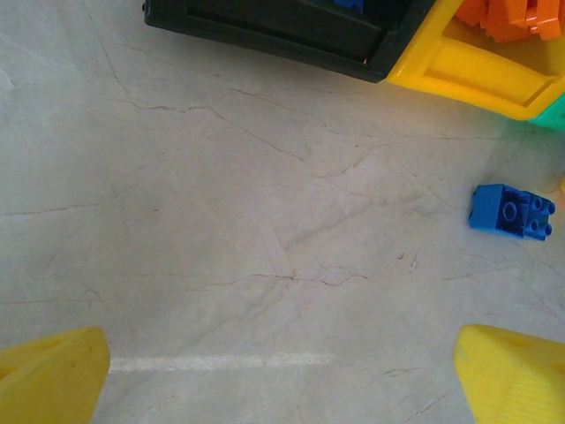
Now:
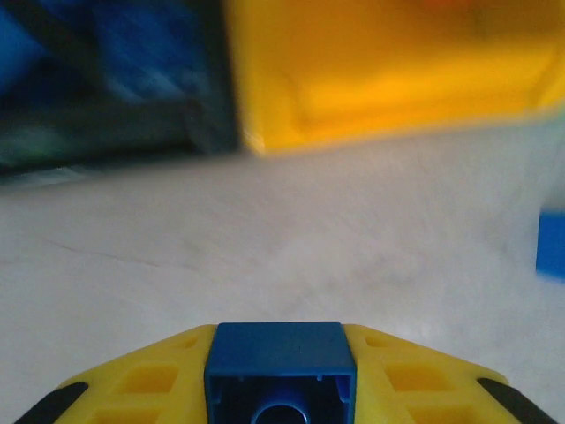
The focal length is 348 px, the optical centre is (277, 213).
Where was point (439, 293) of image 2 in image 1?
[443, 230]
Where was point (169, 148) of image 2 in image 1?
[348, 57]
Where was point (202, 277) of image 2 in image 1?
[307, 171]
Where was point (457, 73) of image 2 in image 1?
[503, 74]
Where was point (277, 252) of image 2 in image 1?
[358, 168]
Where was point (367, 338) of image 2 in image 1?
on the gripper
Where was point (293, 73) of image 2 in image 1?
[442, 35]
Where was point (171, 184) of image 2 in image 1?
[303, 95]
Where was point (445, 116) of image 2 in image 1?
[486, 100]
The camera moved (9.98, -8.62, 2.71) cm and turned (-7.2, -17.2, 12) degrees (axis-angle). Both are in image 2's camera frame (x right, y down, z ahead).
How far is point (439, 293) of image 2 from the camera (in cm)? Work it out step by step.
In image 1: (443, 230)
Lens distortion: small
Without the rotation = (443, 230) rotated by (7.2, 17.2, -12) degrees = (595, 129)
Shift in y = 129 - 293 = -164 px
Pixels from centre = 129 - 213 = -84 px
Depth = (focal length * move down - pixels from centre * move ahead) / shift = (348 * (-8.62) - (-84) * 2.71) / (-164) = (-2999.76 - (-227.64)) / (-164) = -2772.12 / (-164) = 16.9 cm
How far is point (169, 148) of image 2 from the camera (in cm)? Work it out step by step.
In image 1: (348, 57)
Lens distortion: small
Without the rotation = (348, 57) rotated by (7.2, 17.2, -12) degrees = (430, -45)
Shift in x = 430 - 169 = 261 px
Pixels from centre = 430 - 277 = 153 px
Depth = (focal length * move right - pixels from centre * move ahead) / shift = (348 * 9.98 - 153 * 2.71) / 261 = (3473.04 - 414.63) / 261 = 3058.41 / 261 = 11.7 cm
